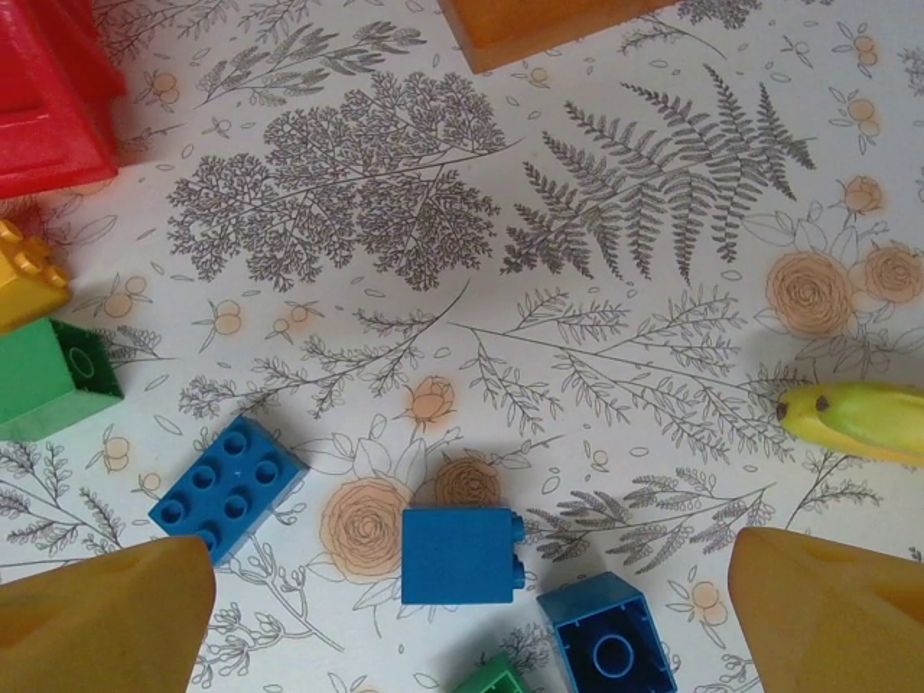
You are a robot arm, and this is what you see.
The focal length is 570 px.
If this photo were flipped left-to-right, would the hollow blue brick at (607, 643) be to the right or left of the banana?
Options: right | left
right
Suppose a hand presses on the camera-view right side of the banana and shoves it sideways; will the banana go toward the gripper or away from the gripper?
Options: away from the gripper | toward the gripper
toward the gripper
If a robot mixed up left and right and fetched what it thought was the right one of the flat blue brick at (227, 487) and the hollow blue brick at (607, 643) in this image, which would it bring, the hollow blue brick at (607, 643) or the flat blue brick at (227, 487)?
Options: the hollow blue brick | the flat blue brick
the flat blue brick
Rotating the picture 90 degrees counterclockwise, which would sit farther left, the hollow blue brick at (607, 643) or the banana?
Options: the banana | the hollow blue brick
the banana
